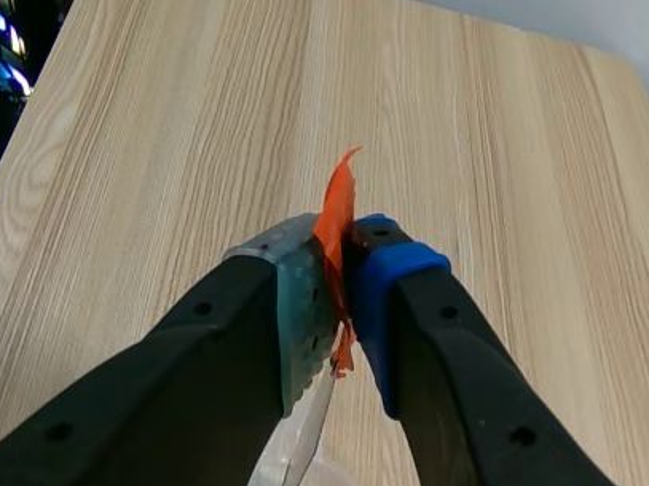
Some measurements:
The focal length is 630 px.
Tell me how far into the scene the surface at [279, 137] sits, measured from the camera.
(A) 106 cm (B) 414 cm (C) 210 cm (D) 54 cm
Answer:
D
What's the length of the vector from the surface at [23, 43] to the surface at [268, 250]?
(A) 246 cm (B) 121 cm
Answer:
B
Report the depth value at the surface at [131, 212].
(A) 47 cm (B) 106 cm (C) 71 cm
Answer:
A
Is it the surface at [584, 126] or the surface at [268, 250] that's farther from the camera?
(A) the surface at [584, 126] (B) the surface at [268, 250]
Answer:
A
